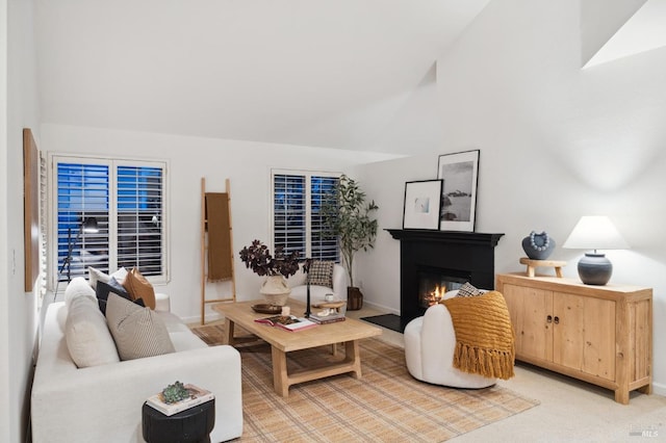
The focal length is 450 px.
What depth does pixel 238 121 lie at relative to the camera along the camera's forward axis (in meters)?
5.71

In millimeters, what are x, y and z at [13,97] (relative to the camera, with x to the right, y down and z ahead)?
(-1389, -540, 1952)

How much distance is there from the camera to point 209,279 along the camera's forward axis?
19.0 ft

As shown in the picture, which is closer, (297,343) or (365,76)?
(297,343)

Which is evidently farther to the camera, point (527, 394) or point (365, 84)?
point (365, 84)

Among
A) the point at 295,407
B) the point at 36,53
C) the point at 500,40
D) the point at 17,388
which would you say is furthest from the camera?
the point at 500,40

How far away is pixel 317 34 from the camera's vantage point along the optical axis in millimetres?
4629

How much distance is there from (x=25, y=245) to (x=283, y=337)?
1846mm

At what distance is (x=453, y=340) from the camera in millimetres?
3535

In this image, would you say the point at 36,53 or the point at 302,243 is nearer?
the point at 36,53

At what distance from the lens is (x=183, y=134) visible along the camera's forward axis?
5.70 metres

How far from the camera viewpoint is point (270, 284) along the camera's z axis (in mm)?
4297

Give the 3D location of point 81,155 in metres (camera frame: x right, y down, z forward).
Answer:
(-2.86, -0.75, 5.11)

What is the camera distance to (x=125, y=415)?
2.35 metres

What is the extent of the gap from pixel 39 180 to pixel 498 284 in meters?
3.92

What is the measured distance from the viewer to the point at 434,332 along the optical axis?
3.60 m

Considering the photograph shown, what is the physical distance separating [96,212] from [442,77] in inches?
173

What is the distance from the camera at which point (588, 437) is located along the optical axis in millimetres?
2799

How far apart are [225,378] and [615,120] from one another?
3.64 m

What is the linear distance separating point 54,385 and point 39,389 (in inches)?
2.5

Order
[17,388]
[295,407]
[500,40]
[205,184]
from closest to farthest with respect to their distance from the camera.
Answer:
1. [17,388]
2. [295,407]
3. [500,40]
4. [205,184]

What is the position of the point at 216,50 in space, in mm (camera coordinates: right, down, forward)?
(-1164, -1718, 4512)

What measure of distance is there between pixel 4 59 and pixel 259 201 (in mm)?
4605
